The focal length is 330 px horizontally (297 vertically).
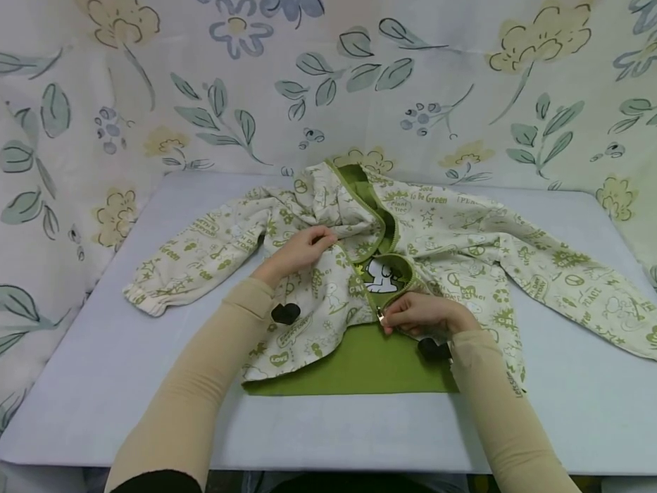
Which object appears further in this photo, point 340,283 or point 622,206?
point 622,206

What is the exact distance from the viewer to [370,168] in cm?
73.5

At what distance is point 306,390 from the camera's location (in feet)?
1.561

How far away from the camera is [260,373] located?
46.2 cm

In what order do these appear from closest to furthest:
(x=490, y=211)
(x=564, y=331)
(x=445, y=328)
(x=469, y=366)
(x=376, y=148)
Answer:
(x=469, y=366)
(x=445, y=328)
(x=564, y=331)
(x=490, y=211)
(x=376, y=148)

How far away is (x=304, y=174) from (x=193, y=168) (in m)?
0.309

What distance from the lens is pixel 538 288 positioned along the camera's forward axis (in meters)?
0.555

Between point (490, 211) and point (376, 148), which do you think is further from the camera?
point (376, 148)

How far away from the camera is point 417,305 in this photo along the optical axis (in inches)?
18.60

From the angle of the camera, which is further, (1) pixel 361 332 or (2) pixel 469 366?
(1) pixel 361 332

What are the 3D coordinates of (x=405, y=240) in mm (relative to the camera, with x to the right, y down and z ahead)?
(137, -13, 570)

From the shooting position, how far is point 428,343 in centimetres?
49.2

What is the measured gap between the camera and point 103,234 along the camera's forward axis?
2.061ft

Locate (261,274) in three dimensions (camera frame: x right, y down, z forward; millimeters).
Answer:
(-91, 43, 469)

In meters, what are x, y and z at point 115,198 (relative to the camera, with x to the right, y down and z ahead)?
(-0.386, -0.098, 0.651)

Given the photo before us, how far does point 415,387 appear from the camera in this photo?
474mm

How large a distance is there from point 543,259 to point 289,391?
0.532 m

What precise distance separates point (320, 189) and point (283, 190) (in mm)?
116

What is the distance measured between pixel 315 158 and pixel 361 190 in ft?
0.435

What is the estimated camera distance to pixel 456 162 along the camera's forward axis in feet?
2.238

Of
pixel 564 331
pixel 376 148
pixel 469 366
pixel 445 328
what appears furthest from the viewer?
pixel 376 148

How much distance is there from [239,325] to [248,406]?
149mm

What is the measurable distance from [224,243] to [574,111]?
2.256ft
